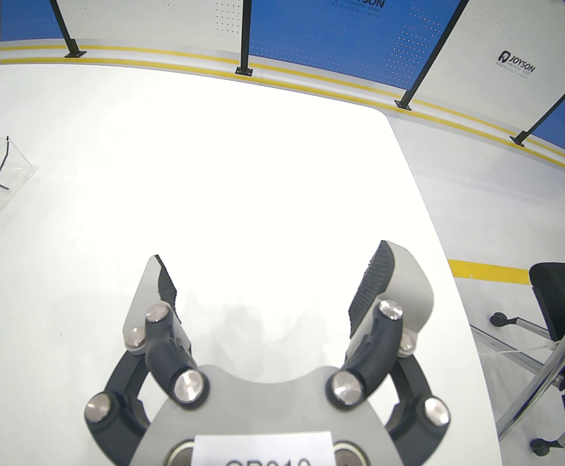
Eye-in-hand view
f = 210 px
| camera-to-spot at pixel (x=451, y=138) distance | 1743 millimeters |
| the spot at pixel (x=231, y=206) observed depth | 241 millimeters |
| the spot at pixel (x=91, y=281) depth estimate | 179 millimeters |
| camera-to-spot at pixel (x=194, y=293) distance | 186 millimeters |
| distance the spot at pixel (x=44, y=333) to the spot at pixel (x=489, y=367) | 1390 millimeters |
